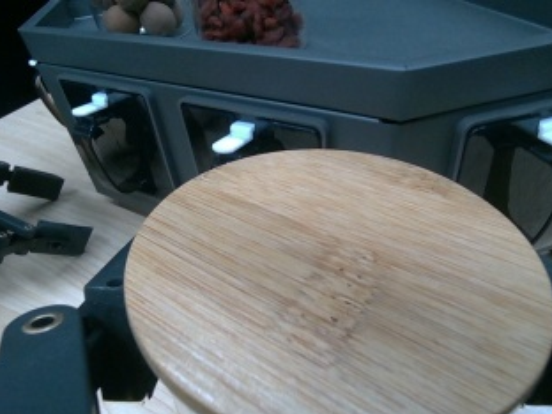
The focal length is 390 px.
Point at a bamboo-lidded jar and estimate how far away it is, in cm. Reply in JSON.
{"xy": [338, 287], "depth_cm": 6.6}
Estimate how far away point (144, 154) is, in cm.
24.5
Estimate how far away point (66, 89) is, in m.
0.251
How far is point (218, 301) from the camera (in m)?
0.064
